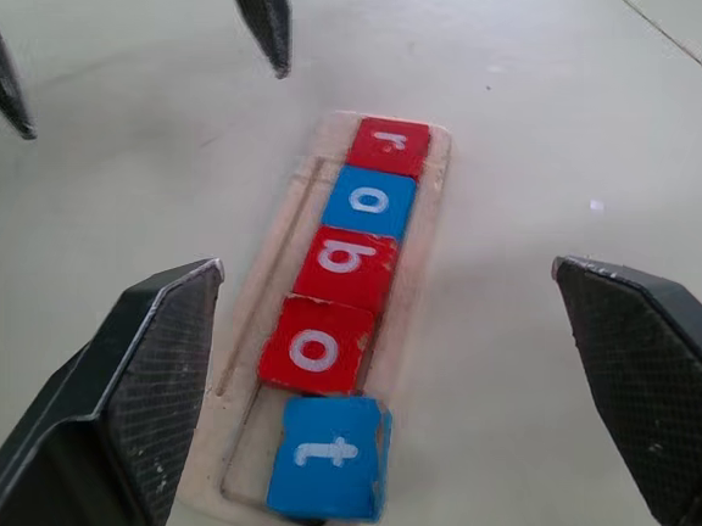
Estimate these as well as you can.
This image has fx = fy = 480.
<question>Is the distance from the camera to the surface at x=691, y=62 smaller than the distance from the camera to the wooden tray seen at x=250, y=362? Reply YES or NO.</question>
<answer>NO.</answer>
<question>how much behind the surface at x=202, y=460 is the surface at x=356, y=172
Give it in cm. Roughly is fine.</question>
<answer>5 centimetres.</answer>
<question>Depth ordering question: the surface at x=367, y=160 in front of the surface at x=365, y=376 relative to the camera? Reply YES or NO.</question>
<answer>NO.</answer>
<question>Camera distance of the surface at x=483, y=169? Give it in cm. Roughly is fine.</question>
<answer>21 centimetres.</answer>
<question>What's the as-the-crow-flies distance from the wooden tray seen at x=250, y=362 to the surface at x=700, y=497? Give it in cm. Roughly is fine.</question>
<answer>13 centimetres.</answer>
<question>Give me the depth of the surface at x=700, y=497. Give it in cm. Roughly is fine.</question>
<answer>6 centimetres.</answer>
